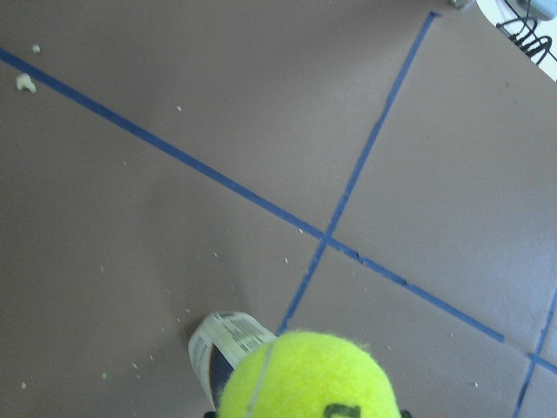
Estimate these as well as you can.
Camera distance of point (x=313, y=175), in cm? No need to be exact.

about 44 cm

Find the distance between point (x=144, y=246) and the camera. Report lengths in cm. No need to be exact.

about 38 cm

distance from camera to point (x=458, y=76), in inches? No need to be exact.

about 20 in

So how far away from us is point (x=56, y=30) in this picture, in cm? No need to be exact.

about 37 cm

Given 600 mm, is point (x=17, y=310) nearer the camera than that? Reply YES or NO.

YES

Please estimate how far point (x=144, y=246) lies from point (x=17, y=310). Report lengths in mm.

about 115 mm

